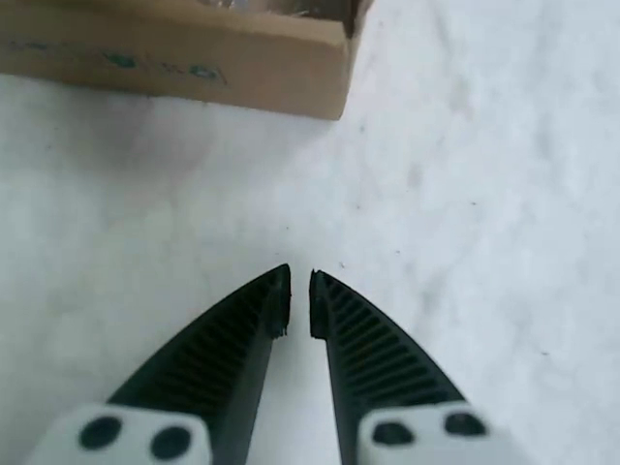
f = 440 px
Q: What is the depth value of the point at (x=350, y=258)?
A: Around 0.161 m
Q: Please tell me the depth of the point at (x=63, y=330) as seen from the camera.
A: Around 0.164 m
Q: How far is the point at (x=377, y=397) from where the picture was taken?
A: Around 0.088 m
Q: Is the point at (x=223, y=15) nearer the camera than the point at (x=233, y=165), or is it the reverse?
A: The point at (x=223, y=15)
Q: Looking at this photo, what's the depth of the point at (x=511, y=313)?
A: Around 0.158 m
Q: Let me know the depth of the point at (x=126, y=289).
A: Around 0.164 m
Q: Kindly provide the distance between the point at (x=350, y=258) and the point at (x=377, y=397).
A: Around 0.077 m
